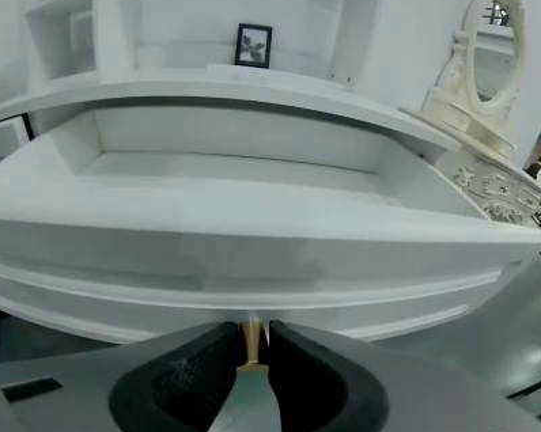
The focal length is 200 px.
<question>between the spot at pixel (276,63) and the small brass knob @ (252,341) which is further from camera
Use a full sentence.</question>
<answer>Seen from the camera, of the spot at pixel (276,63) and the small brass knob @ (252,341) the further one is the spot at pixel (276,63).</answer>
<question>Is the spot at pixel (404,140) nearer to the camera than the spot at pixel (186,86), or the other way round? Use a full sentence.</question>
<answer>Of the two, the spot at pixel (186,86) and the spot at pixel (404,140), the one nearest the camera is the spot at pixel (186,86).</answer>
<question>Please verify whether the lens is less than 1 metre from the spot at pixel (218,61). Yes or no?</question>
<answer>Yes.</answer>
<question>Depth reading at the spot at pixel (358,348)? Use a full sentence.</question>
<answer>The range from the camera to the spot at pixel (358,348) is 0.070 metres.</answer>
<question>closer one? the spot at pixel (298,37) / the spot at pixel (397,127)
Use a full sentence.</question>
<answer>From the camera's viewpoint, the closer of the spot at pixel (298,37) and the spot at pixel (397,127) is the spot at pixel (397,127).</answer>
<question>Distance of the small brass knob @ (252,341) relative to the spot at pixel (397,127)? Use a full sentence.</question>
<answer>distance from the spot at pixel (397,127) to the small brass knob @ (252,341) is roughly 0.273 metres</answer>
